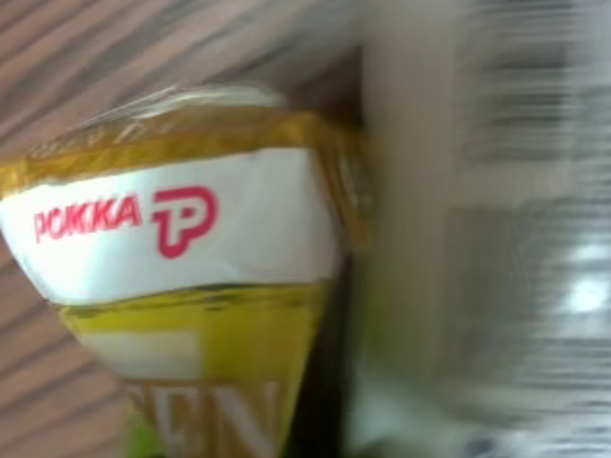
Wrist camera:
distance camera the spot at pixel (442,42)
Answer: 8.5cm
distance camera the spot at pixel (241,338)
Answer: 8.2cm
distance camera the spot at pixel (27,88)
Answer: 13.2cm
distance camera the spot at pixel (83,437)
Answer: 15.1cm
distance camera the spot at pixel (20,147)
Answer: 13.5cm
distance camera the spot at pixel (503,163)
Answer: 8.5cm
